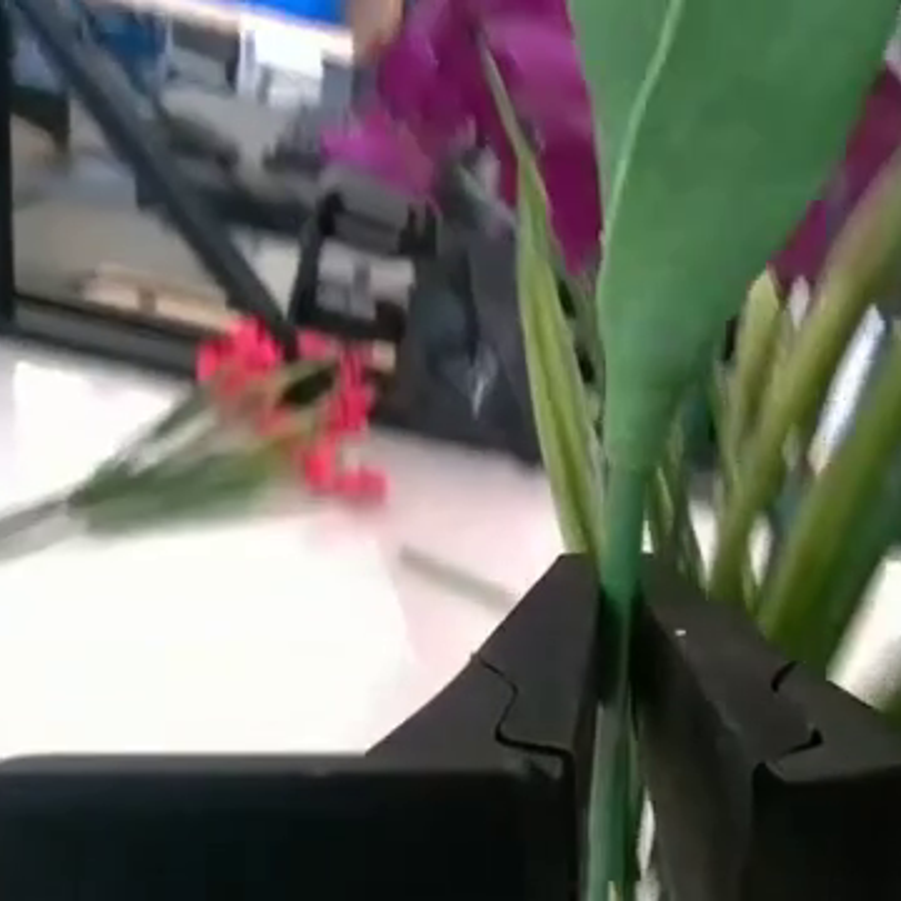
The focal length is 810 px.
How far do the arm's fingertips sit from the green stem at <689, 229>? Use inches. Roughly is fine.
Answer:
2in
